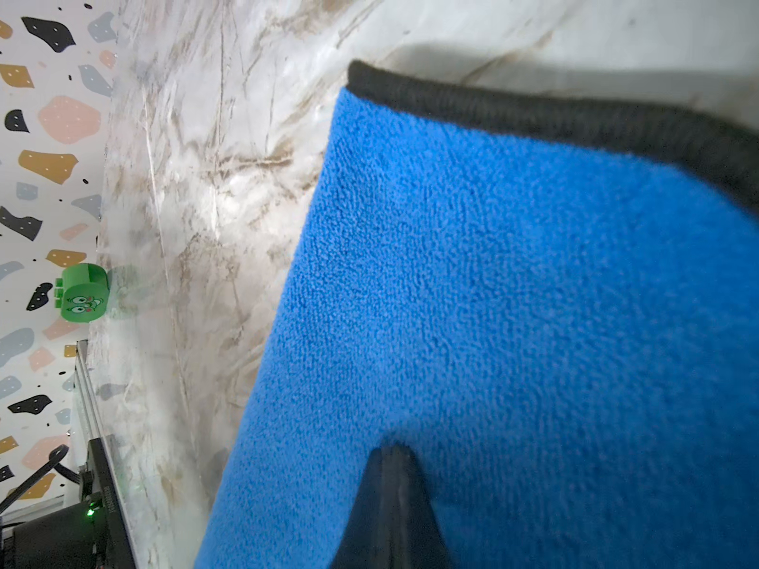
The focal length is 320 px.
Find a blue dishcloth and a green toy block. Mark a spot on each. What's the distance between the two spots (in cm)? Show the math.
Blue dishcloth: at (540, 315), depth: about 7.3 cm
Green toy block: at (82, 299), depth: about 36.4 cm
Difference in the image plane: about 39.0 cm
Depth difference = 36.4 - 7.3 = 29.1 cm
Distance = sqrt(difference in the image plane^2 + depth difference^2) = sqrt(39.0^2 + 29.1^2) = 48.7 cm
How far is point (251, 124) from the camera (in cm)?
16.7
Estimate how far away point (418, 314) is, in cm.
9.2
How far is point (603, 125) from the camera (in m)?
0.066
